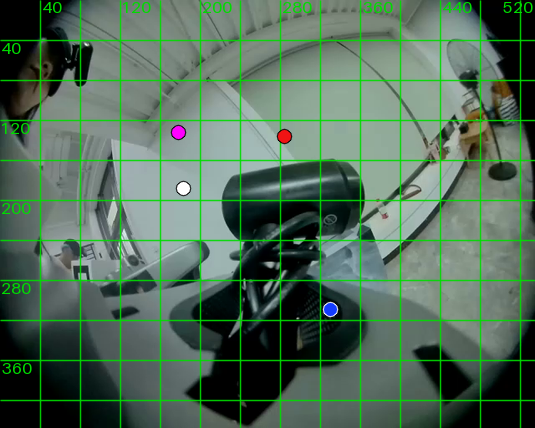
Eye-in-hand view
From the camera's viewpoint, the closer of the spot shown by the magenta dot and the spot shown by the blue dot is the spot shown by the blue dot.
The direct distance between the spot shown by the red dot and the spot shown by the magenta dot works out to 114.1 centimeters.
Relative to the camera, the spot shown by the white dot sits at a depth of 113.0 centimeters.
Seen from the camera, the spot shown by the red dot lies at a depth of 109.1 centimeters.
